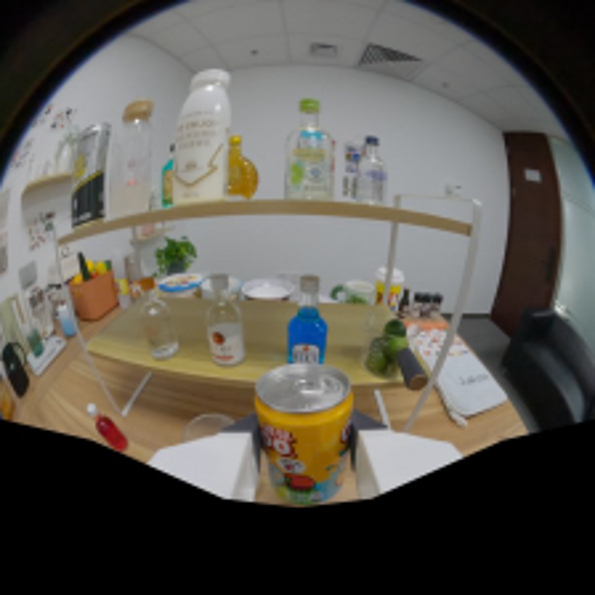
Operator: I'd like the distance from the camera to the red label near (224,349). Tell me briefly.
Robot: 226 mm.
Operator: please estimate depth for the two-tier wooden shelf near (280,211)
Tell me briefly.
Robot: 156 mm from the camera.
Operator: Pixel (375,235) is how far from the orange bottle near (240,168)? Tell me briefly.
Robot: They're about 1879 mm apart.
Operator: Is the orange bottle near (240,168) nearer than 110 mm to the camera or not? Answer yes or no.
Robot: No
